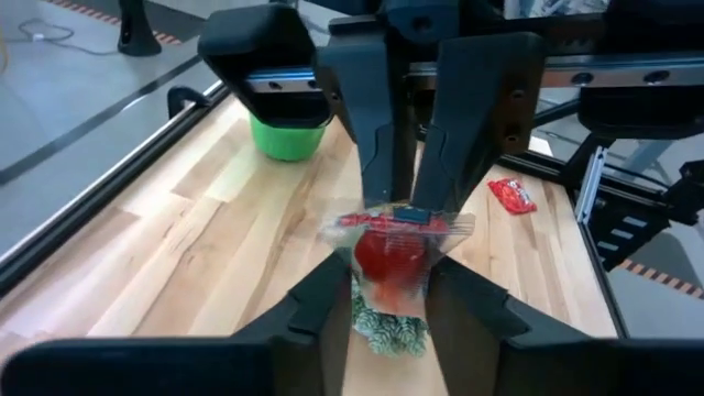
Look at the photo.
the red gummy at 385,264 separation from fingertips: 0.012 m
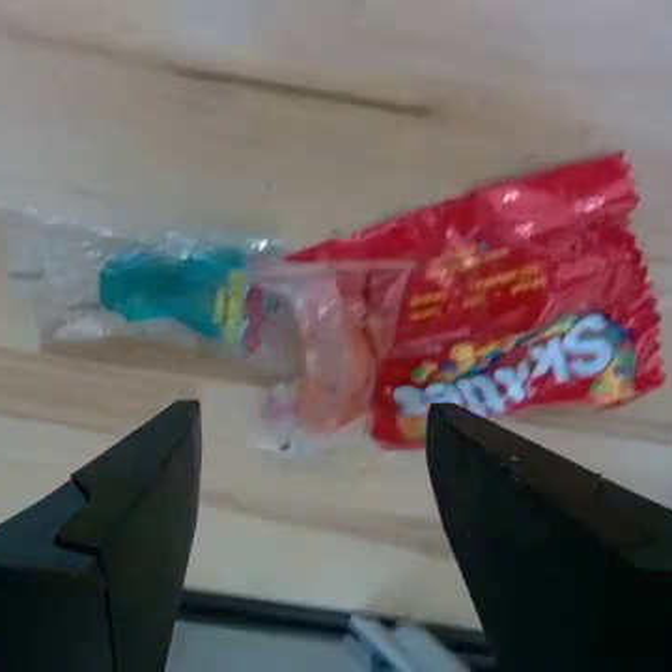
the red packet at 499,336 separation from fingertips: 0.062 m
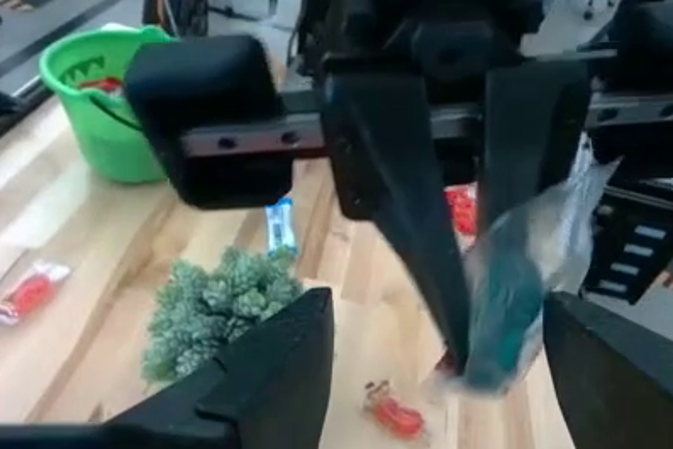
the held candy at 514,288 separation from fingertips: 0.021 m
